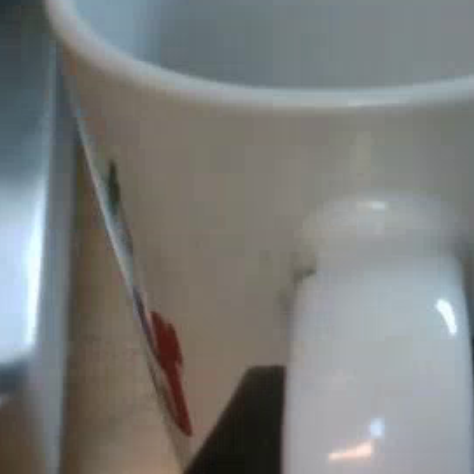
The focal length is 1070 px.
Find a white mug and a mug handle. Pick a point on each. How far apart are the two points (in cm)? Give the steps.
White mug: at (382, 63), depth ≈ 17.3 cm
Mug handle: at (376, 413), depth ≈ 8.6 cm
Offset in the image plane ≈ 3.9 cm
Depth offset = 17.3 - 8.6 = 8.7 cm
Total distance = √(offset in the image plane² + depth offset²) = √(3.9² + 8.7²) = 9.5 cm
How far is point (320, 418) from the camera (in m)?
0.086
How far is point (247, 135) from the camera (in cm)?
10.5
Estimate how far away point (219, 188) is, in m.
0.110
